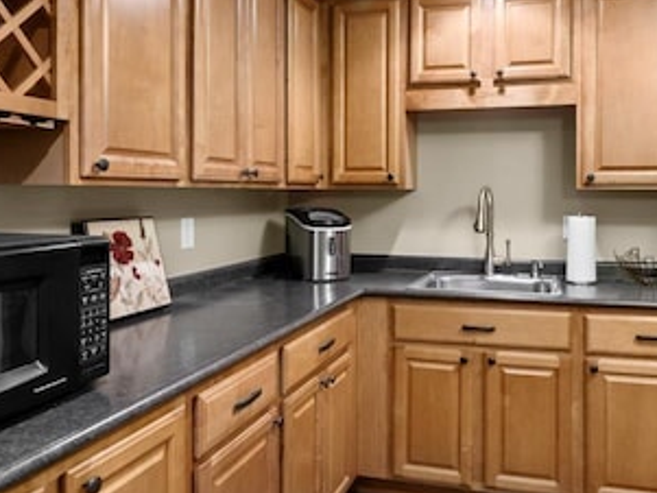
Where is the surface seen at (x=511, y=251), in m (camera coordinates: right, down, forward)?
(0.90, 0.02, 3.02)

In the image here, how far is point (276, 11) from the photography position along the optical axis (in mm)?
2560

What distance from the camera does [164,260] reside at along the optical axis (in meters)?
2.43

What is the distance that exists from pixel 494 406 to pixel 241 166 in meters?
1.37

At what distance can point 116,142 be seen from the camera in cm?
168

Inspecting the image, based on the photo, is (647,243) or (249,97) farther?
(647,243)

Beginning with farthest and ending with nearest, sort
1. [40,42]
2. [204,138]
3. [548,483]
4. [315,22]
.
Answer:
[315,22] → [548,483] → [204,138] → [40,42]

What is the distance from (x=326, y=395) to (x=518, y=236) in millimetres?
1286

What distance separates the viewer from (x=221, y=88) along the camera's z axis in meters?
2.18

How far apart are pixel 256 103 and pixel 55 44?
1002 mm

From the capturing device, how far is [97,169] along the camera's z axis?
5.31 ft

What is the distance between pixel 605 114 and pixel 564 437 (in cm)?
132

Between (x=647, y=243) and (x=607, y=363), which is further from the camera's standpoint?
(x=647, y=243)

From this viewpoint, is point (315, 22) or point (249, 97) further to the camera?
point (315, 22)

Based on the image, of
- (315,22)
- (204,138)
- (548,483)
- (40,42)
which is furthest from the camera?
(315,22)

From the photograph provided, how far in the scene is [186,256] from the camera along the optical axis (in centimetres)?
256

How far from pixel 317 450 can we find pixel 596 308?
1.15 metres

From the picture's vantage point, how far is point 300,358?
2084mm

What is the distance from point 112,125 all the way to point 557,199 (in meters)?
2.08

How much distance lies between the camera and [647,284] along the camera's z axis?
2.66 meters

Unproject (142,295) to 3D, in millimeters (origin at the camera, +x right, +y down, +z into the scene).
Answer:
(-599, 152, 2171)

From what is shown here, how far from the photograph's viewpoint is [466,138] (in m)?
3.06

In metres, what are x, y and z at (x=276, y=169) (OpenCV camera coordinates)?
(-0.20, -0.32, 2.60)
